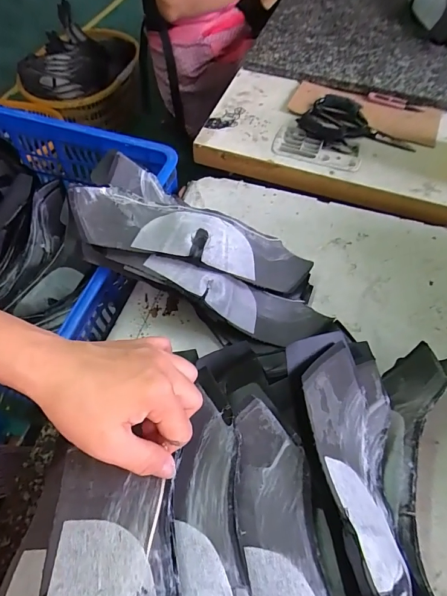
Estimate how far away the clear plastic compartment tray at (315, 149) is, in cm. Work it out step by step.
Opposite edges: (274, 137), (360, 159)
Real size parallel to the image plane ≈ 15.0 cm
Size in pixels = √((360 − 274)² + (159 − 137)²) = 89 px
Focal length ≈ 360 px
Depth = focal length × real size / size in pixels = 360 × 15.0 / 89 = 60.7 cm
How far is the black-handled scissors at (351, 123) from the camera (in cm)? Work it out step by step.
Opposite edges: (316, 100), (411, 152)
Real size parallel to the image plane ≈ 19.0 cm
Size in pixels = √((411 − 316)² + (152 − 100)²) = 108 px
Depth = focal length × real size / size in pixels = 360 × 19.0 / 108 = 63.3 cm
